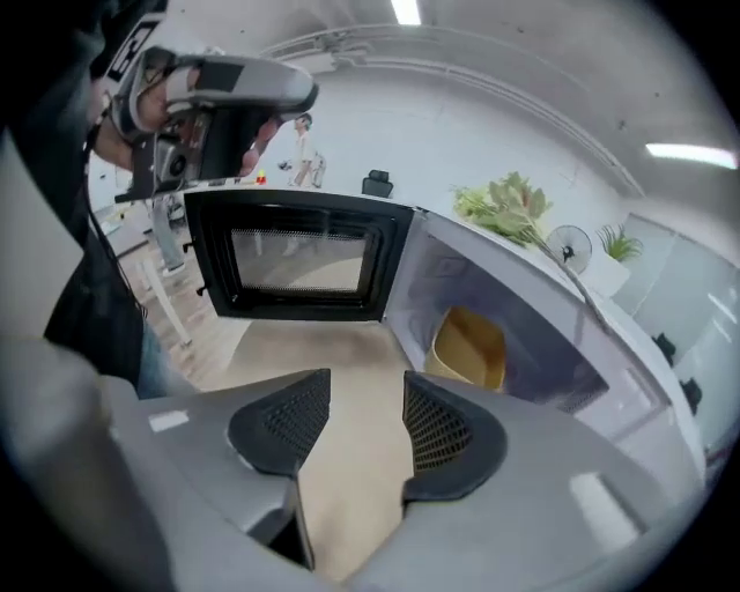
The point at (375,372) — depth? Roughly 11.6 in.
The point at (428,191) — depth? Roughly 103.2 in.
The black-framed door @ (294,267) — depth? Roughly 11.4 in.
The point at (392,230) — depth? Roughly 10.4 in.
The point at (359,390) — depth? Roughly 10.4 in.
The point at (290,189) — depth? Roughly 8.2 in.
